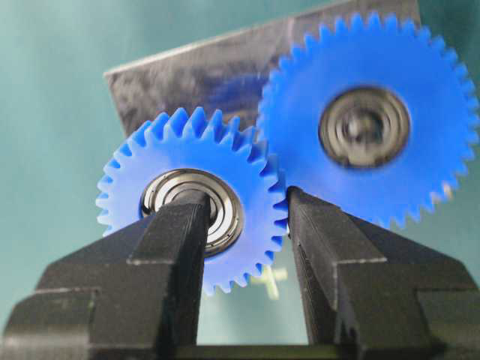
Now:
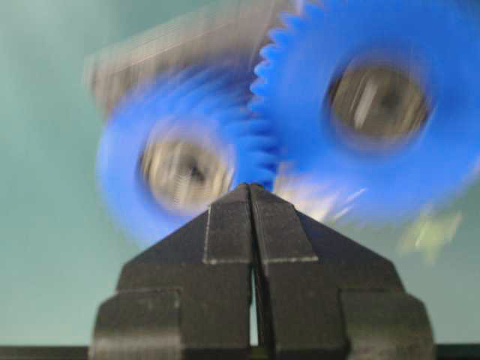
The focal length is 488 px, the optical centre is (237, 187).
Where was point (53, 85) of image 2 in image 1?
[69, 120]
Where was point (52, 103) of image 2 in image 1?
[66, 136]
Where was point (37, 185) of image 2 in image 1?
[41, 207]
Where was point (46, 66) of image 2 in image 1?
[65, 103]
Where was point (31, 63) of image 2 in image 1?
[51, 100]
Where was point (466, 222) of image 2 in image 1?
hidden
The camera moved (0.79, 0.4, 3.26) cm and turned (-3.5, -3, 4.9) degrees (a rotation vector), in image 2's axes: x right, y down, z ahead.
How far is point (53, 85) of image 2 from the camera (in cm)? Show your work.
In image 1: (69, 120)
Lens distortion: small
Corrected for the turn = (69, 120) rotated by (3.5, 3, -4.9) degrees = (89, 104)
Disparity in x = 89 - 53 = 36 px
Pixels from centre = 89 - 237 = -148 px
Depth = (focal length × move right - pixels from centre × move ahead) / disparity = (488 × 0.79 - (-148) × 3.26) / 36 = (385.52 - (-482.48)) / 36 = 868 / 36 = 24.1 cm
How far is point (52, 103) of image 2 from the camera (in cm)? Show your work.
In image 1: (66, 136)
Lens distortion: small
Corrected for the turn = (66, 136) rotated by (3.5, 3, -4.9) degrees = (88, 120)
Disparity in x = 88 - 52 = 36 px
Pixels from centre = 88 - 237 = -149 px
Depth = (focal length × move right - pixels from centre × move ahead) / disparity = (488 × 0.79 - (-149) × 3.26) / 36 = (385.52 - (-485.74)) / 36 = 871.26 / 36 = 24.2 cm
